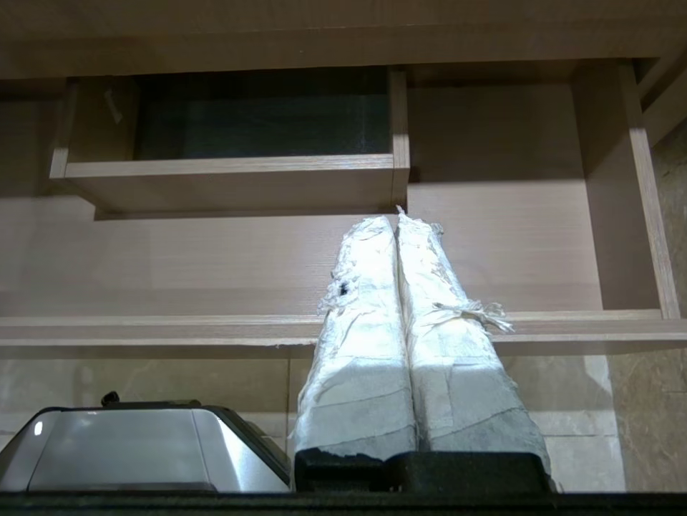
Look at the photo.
What's the distance to pixel (162, 385) from the camera position (cm)?
Answer: 83.4 cm
depth from camera for pixel (30, 379)
Give it in cm.
Answer: 85.6 cm
Estimate depth: pixel (257, 258). Give it in cm.
Answer: 61.8 cm
How far is pixel (296, 120) from where the picture was taken (cm)?
Answer: 70.6 cm
What's the camera's distance to pixel (76, 308) (cm)?
Answer: 61.8 cm
How much distance lies between pixel (30, 379) and pixel (257, 258), point to point (cm)?
Answer: 57.2 cm
Please compute the straight-line distance between pixel (162, 385) and pixel (76, 308). Give it in cm.
Answer: 27.2 cm
